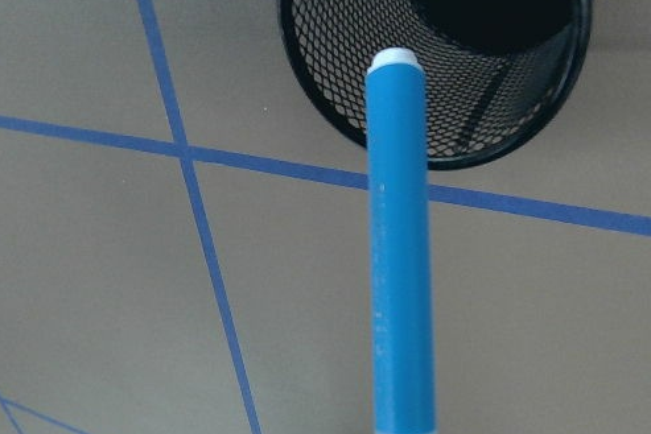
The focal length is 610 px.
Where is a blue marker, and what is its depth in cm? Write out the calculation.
Location: (403, 354)
Edge pixels: (373, 301), (429, 299)
Size in pixels = √((429 − 373)² + (301 − 299)²) = 56 px
True size ≈ 1.3 cm
Distance from the camera = focal length × true size ÷ size in pixels = 610 × 1.3 ÷ 56 = 14.2 cm
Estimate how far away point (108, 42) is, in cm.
35.4
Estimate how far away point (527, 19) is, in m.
0.252
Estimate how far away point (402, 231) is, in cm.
14.0
